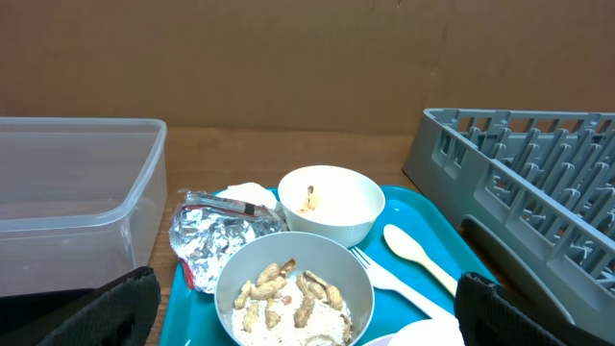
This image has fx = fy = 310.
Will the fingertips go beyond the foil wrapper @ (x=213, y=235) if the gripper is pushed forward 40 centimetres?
yes
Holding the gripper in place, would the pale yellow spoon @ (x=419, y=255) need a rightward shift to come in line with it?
no
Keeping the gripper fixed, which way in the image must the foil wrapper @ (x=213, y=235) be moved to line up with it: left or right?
right
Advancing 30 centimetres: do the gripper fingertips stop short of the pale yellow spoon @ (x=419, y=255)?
no
